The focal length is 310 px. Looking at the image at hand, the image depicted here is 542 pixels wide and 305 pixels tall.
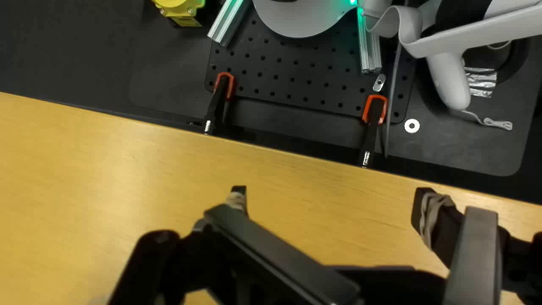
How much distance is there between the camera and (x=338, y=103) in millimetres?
444

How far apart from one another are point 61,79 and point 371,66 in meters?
0.547

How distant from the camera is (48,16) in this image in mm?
583

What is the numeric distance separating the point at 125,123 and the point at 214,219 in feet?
1.023

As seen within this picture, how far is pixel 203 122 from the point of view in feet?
1.516

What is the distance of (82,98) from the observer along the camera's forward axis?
56.4 cm

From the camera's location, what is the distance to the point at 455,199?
288 millimetres

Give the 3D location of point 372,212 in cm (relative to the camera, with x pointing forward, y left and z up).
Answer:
(30.5, -9.9, -5.7)

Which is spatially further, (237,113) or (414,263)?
(237,113)

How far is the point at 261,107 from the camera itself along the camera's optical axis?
18.88 inches

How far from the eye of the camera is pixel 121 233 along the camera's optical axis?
37.9 centimetres

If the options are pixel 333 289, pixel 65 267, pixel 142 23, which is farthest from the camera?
pixel 142 23

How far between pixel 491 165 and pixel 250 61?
364 mm

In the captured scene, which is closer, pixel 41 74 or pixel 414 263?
pixel 414 263

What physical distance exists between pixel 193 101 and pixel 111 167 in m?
0.175

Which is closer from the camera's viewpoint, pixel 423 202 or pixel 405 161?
pixel 423 202

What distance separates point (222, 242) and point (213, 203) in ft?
0.823

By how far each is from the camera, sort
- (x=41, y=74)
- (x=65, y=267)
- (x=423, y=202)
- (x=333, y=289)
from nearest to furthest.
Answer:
(x=333, y=289), (x=423, y=202), (x=65, y=267), (x=41, y=74)

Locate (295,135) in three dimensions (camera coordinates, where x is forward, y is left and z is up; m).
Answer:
(0.468, -0.035, 0.028)

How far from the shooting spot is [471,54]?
0.399 m

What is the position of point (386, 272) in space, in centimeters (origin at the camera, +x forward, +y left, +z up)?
(9.4, -3.5, -3.6)

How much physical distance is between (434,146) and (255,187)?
0.259 meters

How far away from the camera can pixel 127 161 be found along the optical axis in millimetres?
376
